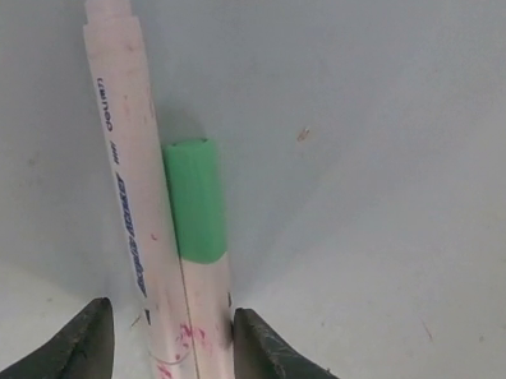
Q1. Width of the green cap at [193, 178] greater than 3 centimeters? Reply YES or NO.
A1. NO.

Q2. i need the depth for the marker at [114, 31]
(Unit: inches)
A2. 4.6 inches.

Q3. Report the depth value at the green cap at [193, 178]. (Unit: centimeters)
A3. 13.2 centimeters.

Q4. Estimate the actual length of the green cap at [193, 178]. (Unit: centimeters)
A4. 3.1 centimeters.

